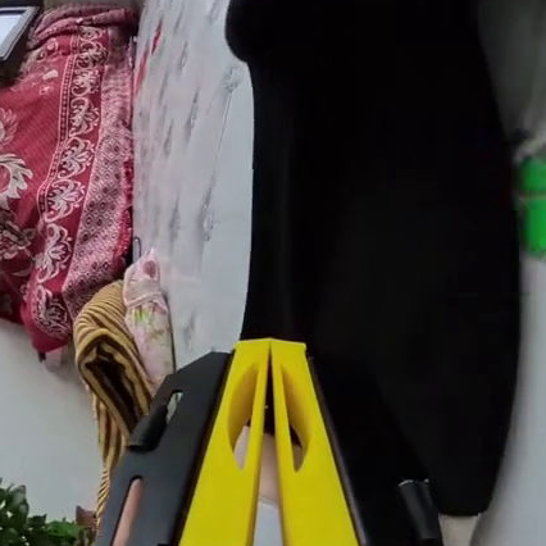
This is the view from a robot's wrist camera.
What distance separates pixel [531, 490] from the camera?
1) 7.1 centimetres 2) 20.8 centimetres 3) 4.1 centimetres 4) 12.1 centimetres
1) 7.1 centimetres
Camera distance of pixel [226, 119]?
1) 8.3 centimetres 2) 28.2 centimetres 3) 15.3 centimetres
2) 28.2 centimetres
What's the distance to pixel [9, 77] from the camera position?
1) 36.4 centimetres 2) 90.7 centimetres 3) 57.4 centimetres
2) 90.7 centimetres
Camera-to-pixel [62, 164] range?
1) 54.6 centimetres 2) 85.4 centimetres 3) 133.7 centimetres
2) 85.4 centimetres
Depth of pixel [8, 453] from the viewer?
1) 93.7 centimetres 2) 186.6 centimetres 3) 371.7 centimetres
1) 93.7 centimetres
How far from the camera would you say pixel [545, 189] is?
1) 7.9 centimetres 2) 15.3 centimetres 3) 4.1 centimetres 4) 29.4 centimetres
1) 7.9 centimetres
i need the depth for pixel [128, 515]
1) 8.3 centimetres 2) 5.9 centimetres
2) 5.9 centimetres
